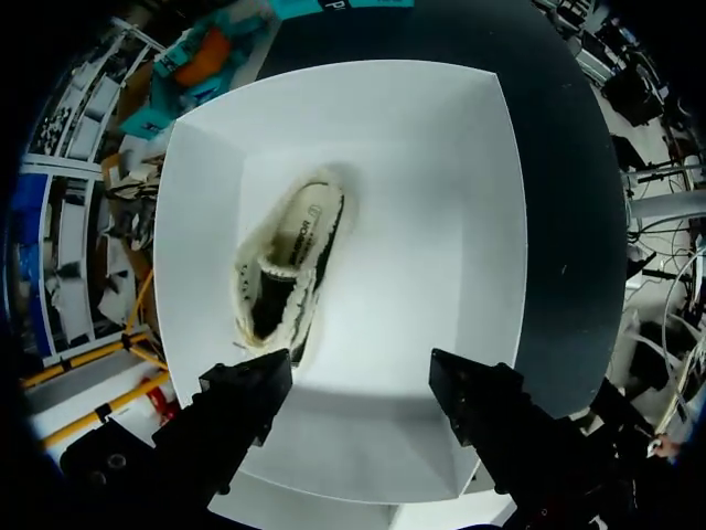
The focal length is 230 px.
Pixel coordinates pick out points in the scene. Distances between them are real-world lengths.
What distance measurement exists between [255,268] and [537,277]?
1.087ft

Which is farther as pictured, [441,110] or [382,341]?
[382,341]

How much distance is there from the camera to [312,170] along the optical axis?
0.868ft

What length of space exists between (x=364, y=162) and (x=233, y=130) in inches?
6.41

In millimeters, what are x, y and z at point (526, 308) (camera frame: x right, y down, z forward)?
(214, 47, 243)

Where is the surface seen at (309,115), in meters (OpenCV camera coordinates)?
(-0.052, -0.158, 0.194)

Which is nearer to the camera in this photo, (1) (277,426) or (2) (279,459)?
(2) (279,459)

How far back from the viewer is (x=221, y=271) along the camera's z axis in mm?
254

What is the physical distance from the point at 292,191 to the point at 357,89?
0.136 m

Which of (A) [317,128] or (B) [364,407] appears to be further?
(B) [364,407]

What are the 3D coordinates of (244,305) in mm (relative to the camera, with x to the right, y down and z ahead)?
(-112, 32, 204)

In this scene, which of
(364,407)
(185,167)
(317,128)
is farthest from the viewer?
(364,407)

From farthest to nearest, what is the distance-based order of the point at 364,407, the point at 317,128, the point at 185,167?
1. the point at 364,407
2. the point at 317,128
3. the point at 185,167

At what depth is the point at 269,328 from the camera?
8.19 inches

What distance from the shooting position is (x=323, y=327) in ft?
0.910

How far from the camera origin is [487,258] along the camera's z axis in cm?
17.7

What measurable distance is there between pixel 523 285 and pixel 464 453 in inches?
6.83

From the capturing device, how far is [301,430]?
248mm

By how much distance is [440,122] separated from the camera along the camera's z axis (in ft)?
0.653

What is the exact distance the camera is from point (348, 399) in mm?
282

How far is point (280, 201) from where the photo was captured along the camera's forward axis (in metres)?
0.262

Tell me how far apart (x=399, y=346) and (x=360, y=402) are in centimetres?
10.0
